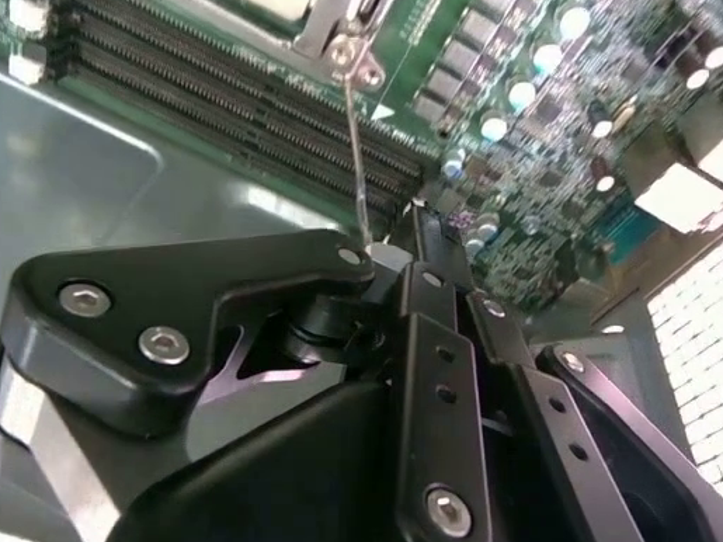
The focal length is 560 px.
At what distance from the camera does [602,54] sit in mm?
172

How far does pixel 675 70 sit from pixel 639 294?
7.5 centimetres

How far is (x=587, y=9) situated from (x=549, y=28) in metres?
0.012

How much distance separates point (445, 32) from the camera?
17.6 centimetres

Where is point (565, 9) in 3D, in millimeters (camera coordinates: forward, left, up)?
(162, -60, 78)

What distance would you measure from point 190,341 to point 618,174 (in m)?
0.173

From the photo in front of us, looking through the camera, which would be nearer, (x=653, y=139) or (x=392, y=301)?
(x=392, y=301)

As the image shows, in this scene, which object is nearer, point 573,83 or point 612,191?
point 573,83

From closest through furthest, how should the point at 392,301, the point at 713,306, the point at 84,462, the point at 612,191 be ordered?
the point at 84,462, the point at 392,301, the point at 713,306, the point at 612,191

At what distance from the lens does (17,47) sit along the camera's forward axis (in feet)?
0.678

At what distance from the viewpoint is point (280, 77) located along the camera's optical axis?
0.641ft

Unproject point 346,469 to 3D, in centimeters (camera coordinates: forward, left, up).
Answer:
(7.1, 0.2, -2.6)

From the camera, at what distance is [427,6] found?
0.172 m

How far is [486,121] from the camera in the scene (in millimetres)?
186

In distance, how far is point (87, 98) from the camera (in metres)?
0.213

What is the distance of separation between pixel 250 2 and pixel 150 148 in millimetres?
73

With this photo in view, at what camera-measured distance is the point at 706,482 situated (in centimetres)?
9.4
